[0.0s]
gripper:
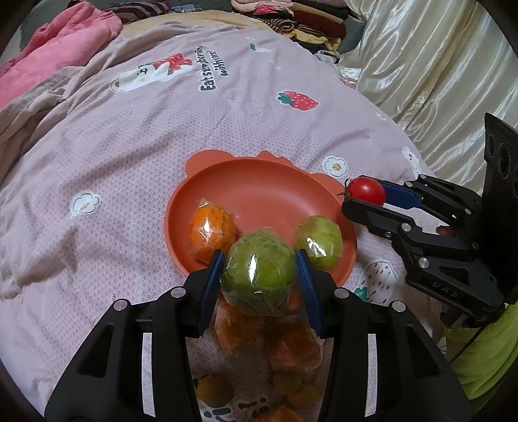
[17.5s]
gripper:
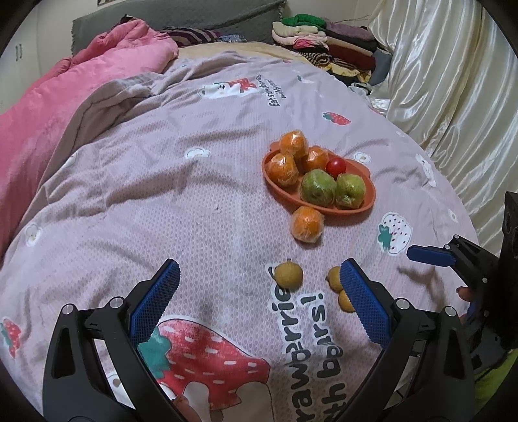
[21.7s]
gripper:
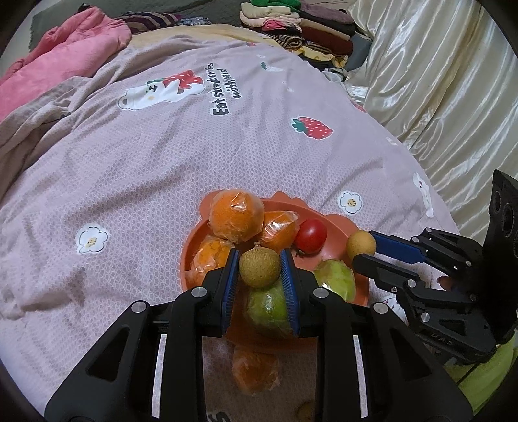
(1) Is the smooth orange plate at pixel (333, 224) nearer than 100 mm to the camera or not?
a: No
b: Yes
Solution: a
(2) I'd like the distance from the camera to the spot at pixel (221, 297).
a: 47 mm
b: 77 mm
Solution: b
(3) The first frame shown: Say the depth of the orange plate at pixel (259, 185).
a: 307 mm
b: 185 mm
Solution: b
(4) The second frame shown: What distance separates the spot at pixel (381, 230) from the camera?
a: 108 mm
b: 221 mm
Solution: b
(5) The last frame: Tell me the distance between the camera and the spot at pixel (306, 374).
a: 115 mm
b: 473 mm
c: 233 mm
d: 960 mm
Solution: a
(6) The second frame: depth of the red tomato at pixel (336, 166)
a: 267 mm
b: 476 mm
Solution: a
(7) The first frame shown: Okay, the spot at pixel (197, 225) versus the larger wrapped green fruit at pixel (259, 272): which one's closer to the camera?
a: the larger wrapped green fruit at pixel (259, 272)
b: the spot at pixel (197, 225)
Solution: a
